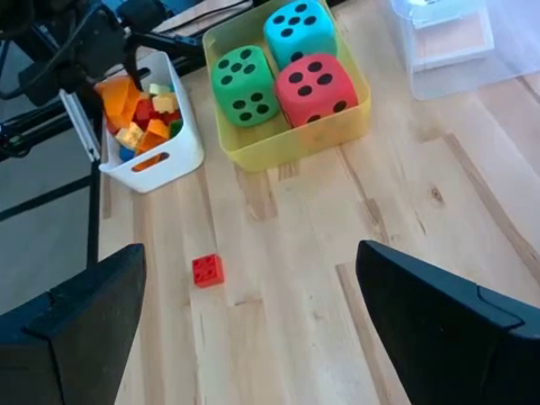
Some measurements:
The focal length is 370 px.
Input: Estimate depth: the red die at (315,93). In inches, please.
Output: 16.5in
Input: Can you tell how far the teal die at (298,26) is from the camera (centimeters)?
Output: 48.2cm
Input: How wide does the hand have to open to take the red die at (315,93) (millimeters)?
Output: 80mm
